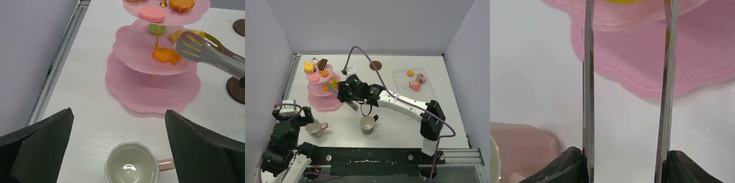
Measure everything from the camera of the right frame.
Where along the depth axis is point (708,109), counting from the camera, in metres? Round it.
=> From where the picture was taken, point (708,109) is about 0.31 m away.
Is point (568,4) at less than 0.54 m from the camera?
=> Yes.
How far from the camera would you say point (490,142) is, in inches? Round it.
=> In this image, the depth of point (490,142) is roughly 13 in.
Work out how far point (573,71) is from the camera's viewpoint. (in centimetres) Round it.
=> Relative to the camera, point (573,71) sits at a depth of 39 cm.
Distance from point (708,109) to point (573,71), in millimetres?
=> The vector from point (573,71) to point (708,109) has a length of 173 mm.
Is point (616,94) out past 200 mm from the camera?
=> Yes.
